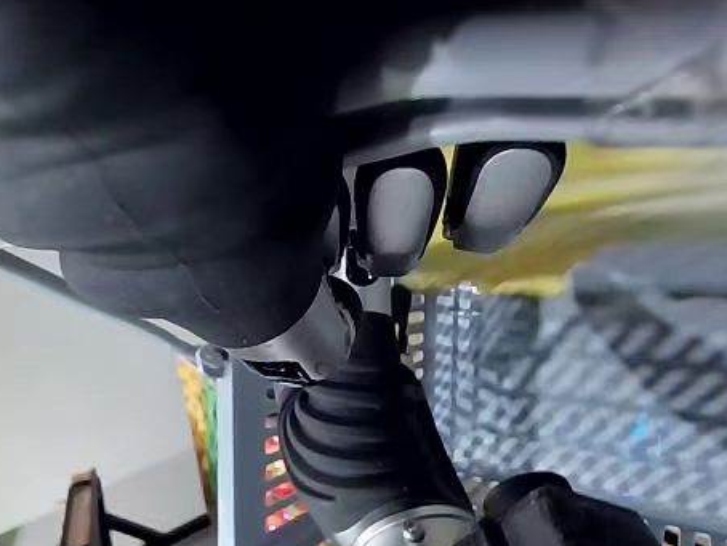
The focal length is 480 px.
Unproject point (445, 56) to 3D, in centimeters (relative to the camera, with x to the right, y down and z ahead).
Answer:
(1.1, -3.0, 7.3)

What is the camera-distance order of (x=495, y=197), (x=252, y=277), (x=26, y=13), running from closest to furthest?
(x=26, y=13) < (x=252, y=277) < (x=495, y=197)

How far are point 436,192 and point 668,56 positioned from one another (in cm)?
4.3

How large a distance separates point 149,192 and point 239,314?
0.086 ft

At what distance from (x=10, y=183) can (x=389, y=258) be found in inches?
3.08

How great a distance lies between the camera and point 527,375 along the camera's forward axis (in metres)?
0.37

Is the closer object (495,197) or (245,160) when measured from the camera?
(245,160)

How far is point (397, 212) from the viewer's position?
0.342 feet

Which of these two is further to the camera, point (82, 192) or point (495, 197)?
point (495, 197)

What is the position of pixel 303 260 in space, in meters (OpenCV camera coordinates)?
(-0.010, -0.002, 0.076)

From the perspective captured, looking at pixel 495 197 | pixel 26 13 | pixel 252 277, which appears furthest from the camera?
pixel 495 197

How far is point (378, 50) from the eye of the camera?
7.1 centimetres

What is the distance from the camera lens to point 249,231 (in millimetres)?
64

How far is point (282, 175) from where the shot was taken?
0.207 ft

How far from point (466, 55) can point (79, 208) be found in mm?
56

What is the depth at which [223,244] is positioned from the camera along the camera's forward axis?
0.06 metres

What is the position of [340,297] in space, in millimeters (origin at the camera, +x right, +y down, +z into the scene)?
(-6, 6, 116)

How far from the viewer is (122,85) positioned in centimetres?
4.7

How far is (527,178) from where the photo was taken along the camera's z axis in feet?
0.34

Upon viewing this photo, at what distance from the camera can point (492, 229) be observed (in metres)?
0.11

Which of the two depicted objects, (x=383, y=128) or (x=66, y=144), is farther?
(x=383, y=128)

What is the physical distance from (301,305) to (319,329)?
0.02 m
